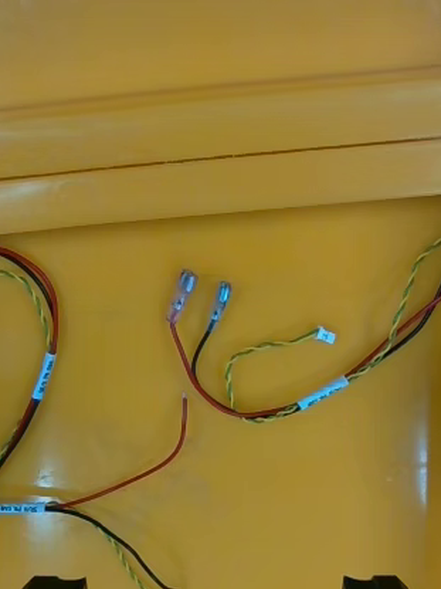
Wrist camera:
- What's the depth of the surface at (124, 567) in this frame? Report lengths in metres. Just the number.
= 0.283
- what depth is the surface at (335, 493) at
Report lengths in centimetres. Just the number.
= 26.8
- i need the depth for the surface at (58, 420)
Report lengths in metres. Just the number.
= 0.254
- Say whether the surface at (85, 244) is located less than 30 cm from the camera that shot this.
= yes
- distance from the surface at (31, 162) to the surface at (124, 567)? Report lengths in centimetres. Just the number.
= 21.9
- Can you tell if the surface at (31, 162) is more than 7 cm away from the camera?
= yes
